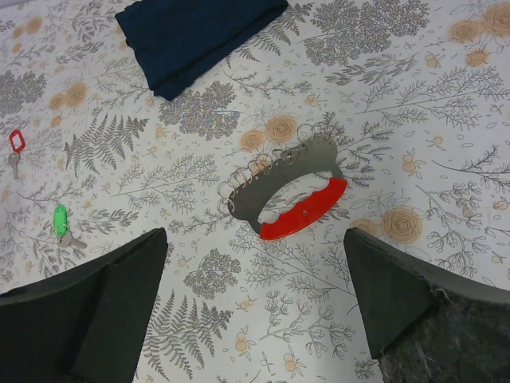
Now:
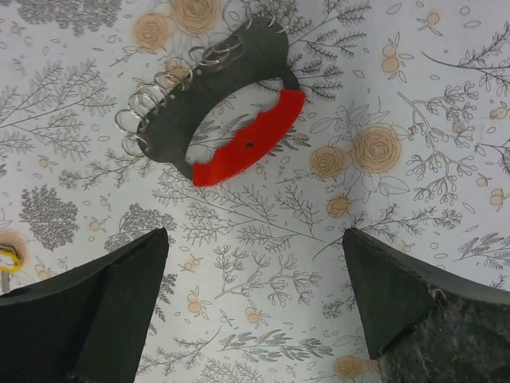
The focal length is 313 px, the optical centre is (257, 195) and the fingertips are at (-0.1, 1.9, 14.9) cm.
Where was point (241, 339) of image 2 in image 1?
out of view
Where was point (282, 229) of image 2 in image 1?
[323, 282]
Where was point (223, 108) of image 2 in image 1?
[289, 187]
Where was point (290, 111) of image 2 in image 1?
[336, 192]
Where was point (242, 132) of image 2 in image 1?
[300, 204]
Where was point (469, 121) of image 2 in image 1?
[476, 209]
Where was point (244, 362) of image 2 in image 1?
out of view
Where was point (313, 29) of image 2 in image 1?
[354, 143]
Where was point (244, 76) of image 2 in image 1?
[306, 168]
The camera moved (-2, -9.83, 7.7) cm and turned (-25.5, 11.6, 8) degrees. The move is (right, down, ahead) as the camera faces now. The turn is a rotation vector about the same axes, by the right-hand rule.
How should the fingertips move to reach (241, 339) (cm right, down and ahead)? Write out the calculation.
In image 1: out of view, so can't triangulate
Depth by eye ≈ 30.5 cm
Right of the camera ≈ -1.6 cm
Down from the camera ≈ 14.2 cm
From the fingertips = (right, down, depth) - fingertips = (-1.6, 14.2, 30.5) - (-0.1, 1.9, 14.9) = (-1.5, 12.3, 15.6) cm
If I closed now, would that point be between the fingertips? no
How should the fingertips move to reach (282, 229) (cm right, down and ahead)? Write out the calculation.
In image 1: (323, 282)
Lens distortion: small
With the camera's turn undone = (323, 282) rotated by (25.5, -11.6, -8) degrees = (259, 134)
Parallax in y = 134 - 229 = -95 px
Pixels from centre = 134 - 195 = -61 px
Depth = (focal length × move down - pixels from centre × move ahead) / parallax = (313 × (-9.83) - (-61) × 7.7) / (-95) = (-3076.79 - (-469.7)) / (-95) = -2607.09 / (-95) = 27.4 cm
Right of the camera = (x - centre x) × depth / focal length = (282 - 257) × 27.4 / 313 = 2.2 cm
Down from the camera = (y - centre y) × depth / focal length = (229 - 195) × 27.4 / 313 = 3.0 cm
From the fingertips = (right, down, depth) - fingertips = (2.2, 3.0, 27.4) - (-0.1, 1.9, 14.9) = (2.3, 1.1, 12.5) cm
If I closed now, would that point be between the fingertips? no
